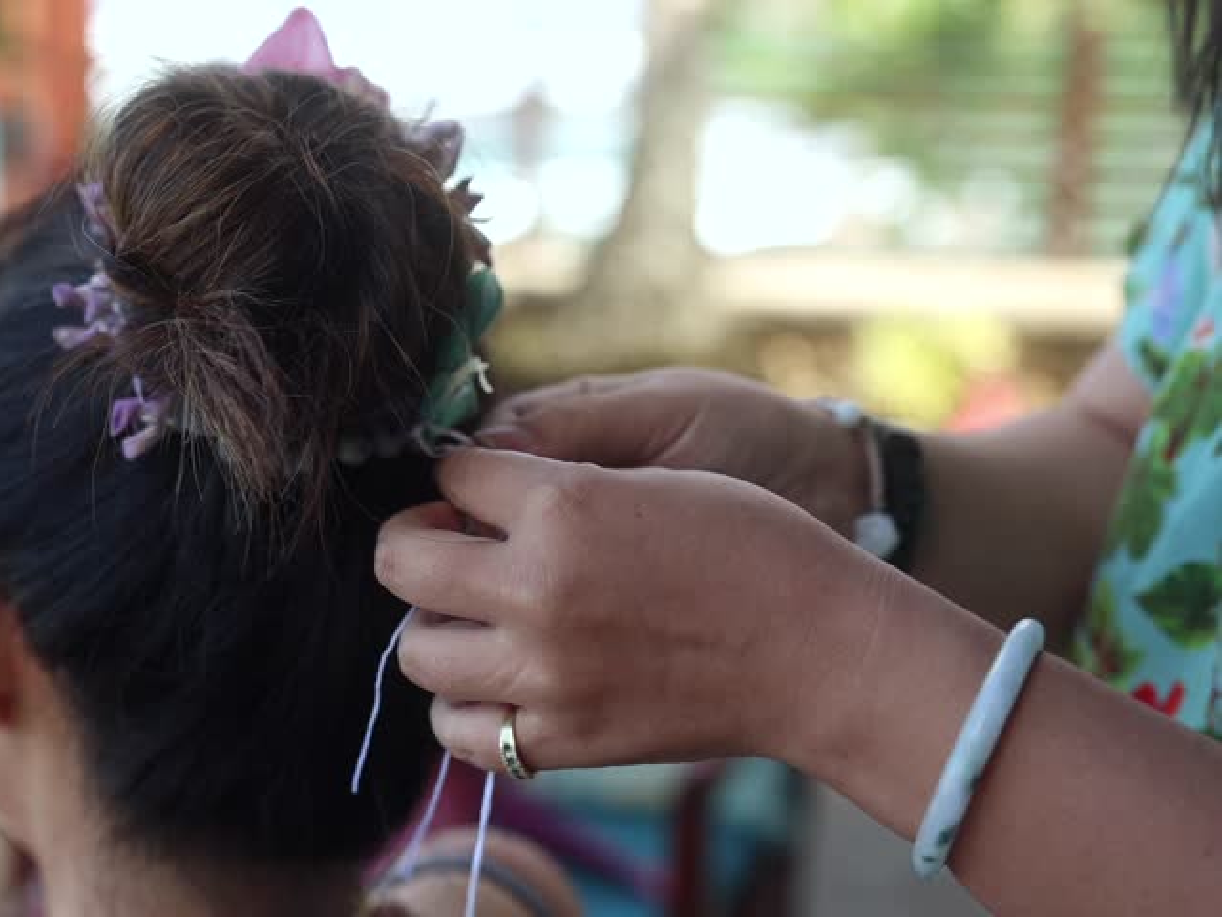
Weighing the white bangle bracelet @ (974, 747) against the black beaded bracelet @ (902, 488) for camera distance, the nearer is the white bangle bracelet.
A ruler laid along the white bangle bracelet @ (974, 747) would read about 6.5 centimeters.
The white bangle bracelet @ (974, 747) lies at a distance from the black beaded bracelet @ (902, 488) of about 19.4 centimeters.
